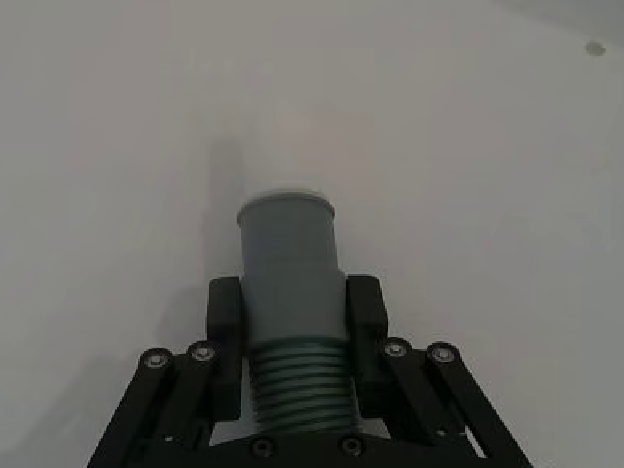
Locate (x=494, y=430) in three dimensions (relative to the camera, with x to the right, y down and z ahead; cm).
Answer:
(3.6, 3.9, 12.7)

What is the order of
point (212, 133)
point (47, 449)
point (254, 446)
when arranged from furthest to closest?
1. point (212, 133)
2. point (47, 449)
3. point (254, 446)

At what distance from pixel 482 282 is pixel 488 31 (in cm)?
9.0

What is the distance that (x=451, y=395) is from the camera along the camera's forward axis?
0.448ft

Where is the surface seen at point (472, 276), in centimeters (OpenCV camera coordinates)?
(4.3, 1.1, 17.4)

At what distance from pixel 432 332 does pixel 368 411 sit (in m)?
0.03

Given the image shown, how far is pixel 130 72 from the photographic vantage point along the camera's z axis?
0.19 metres

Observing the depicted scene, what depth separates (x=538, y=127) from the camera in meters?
0.20

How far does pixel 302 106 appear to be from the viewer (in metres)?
0.19

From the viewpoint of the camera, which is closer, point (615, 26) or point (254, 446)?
point (254, 446)

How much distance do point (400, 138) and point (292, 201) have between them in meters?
0.05

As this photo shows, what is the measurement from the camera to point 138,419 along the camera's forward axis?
12.7 cm

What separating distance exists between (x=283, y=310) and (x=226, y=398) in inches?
0.95

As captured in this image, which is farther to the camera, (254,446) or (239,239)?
(239,239)

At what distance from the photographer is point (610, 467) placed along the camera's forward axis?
155 mm

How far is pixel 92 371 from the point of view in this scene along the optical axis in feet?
0.51

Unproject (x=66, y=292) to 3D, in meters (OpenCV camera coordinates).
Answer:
(-0.065, 0.015, 0.163)

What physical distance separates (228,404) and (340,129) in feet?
0.29

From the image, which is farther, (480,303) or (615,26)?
(615,26)

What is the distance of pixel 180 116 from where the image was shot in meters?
0.19

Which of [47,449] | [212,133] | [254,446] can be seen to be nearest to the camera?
[254,446]

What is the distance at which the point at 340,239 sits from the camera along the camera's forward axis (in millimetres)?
175

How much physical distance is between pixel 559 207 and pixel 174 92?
0.12 m
